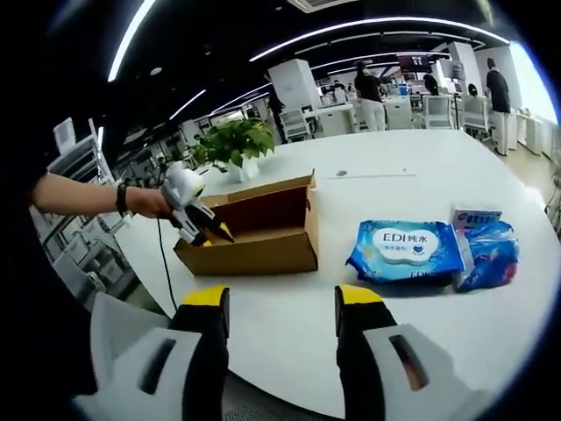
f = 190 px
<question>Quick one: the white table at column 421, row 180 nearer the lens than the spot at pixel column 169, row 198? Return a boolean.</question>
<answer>False</answer>
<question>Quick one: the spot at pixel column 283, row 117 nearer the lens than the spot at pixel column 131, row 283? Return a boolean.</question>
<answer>False</answer>
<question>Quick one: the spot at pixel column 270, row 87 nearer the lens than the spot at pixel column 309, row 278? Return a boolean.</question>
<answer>False</answer>
